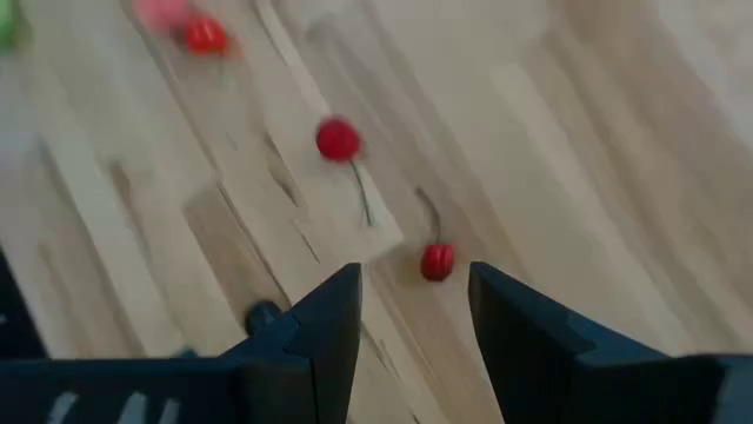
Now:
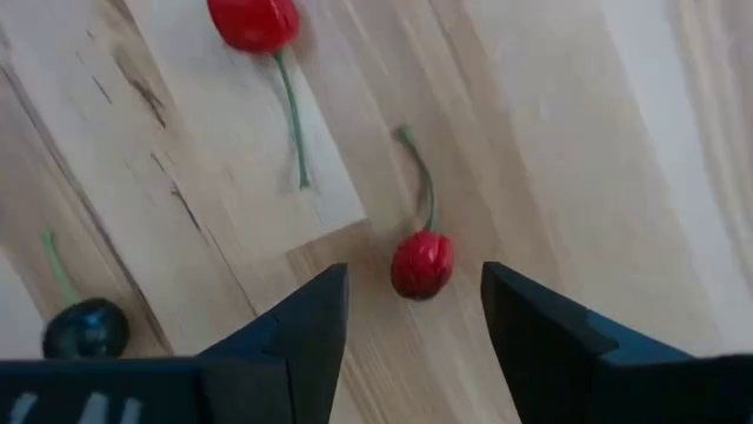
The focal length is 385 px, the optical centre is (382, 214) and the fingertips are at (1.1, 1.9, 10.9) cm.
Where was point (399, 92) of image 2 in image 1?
[416, 171]
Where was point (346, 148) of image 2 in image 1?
[391, 204]
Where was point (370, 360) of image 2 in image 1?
[414, 321]
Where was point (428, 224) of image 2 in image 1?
[438, 238]
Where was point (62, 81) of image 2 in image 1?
[245, 187]
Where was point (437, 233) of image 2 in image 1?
[443, 243]
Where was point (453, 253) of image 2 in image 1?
[454, 255]
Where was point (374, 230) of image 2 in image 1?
[409, 246]
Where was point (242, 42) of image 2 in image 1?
[332, 153]
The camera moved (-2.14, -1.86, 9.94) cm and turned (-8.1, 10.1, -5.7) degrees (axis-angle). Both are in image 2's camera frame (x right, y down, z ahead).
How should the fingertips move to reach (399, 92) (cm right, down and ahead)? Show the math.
Same point in image 1: (416, 171)
Lens distortion: small
Corrected for the turn = (416, 171) rotated by (8.1, -10.1, 5.7) degrees = (355, 115)
Parallax in x = 355 − 399 = -44 px
Pixels from centre = 355 − 382 = -27 px
Depth = (focal length × move right − pixels from centre × move ahead) ÷ parallax = (385 × (-2.14) − (-27) × 9.94) ÷ (-44) = (-823.9 − (-268.38)) ÷ (-44) = -555.52 ÷ (-44) = 12.6 cm
Right of the camera = (x − centre x) × depth ÷ focal length = (399 − 382) × 12.6 ÷ 385 = 0.6 cm
Down from the camera = (y − centre y) × depth ÷ focal length = (92 − 214) × 12.6 ÷ 385 = -4.0 cm
Offset = (right, down, depth) − fingertips = (0.6, -4.0, 12.6) − (1.1, 1.9, 10.9) = (-0.5, -5.9, 1.7) cm
If I closed now, would that point be between the fingertips? no
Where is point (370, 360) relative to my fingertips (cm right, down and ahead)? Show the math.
Same point in image 1: (414, 321)
Lens distortion: small
Corrected for the turn = (414, 321) rotated by (8.1, -10.1, 5.7) degrees = (338, 264)
Parallax in y = 264 − 360 = -96 px
Pixels from centre = 264 − 214 = 50 px
Depth = (focal length × move down − pixels from centre × move ahead) ÷ parallax = (385 × (-1.86) − 50 × 9.94) ÷ (-96) = (-716.1 − 497) ÷ (-96) = -1213.1 ÷ (-96) = 12.6 cm
Right of the camera = (x − centre x) × depth ÷ focal length = (370 − 382) × 12.6 ÷ 385 = -0.4 cm
Down from the camera = (y − centre y) × depth ÷ focal length = (360 − 214) × 12.6 ÷ 385 = 4.8 cm
Offset = (right, down, depth) − fingertips = (-0.4, 4.8, 12.6) − (1.1, 1.9, 10.9) = (-1.5, 2.9, 1.7) cm
If I closed now, would that point be between the fingertips? no
